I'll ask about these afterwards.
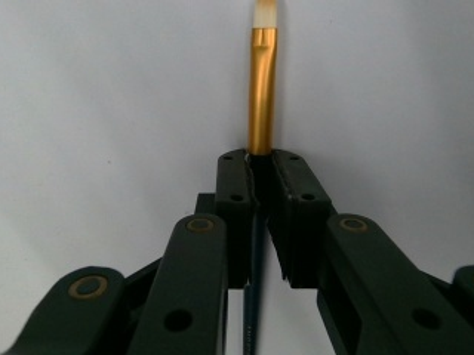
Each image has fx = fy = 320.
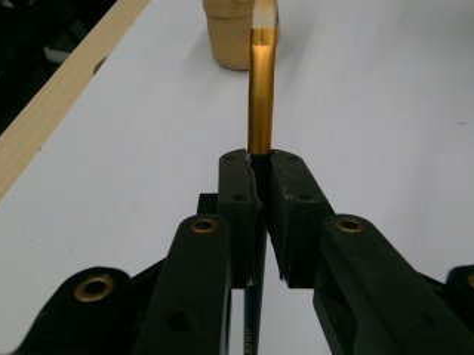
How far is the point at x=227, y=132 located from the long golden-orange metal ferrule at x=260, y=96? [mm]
about 211 millimeters
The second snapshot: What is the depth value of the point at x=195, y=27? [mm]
about 387 millimeters
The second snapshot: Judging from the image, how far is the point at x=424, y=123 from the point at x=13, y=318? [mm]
about 357 millimeters
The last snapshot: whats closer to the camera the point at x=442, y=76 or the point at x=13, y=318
the point at x=13, y=318
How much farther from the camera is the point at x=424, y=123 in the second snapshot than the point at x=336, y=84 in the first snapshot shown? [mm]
169 millimeters
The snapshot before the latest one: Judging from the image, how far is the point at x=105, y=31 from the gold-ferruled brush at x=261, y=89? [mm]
about 49 millimeters
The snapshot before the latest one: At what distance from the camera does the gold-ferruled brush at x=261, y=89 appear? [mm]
about 91 millimeters
